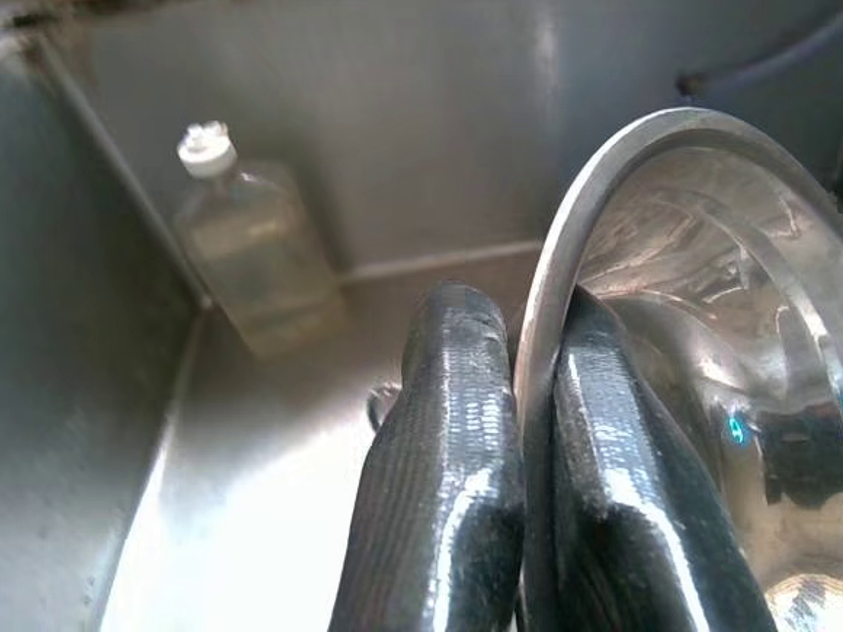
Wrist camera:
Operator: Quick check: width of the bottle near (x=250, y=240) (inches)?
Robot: Roughly 2.8 in.
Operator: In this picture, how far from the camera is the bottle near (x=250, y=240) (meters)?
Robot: Roughly 0.334 m.
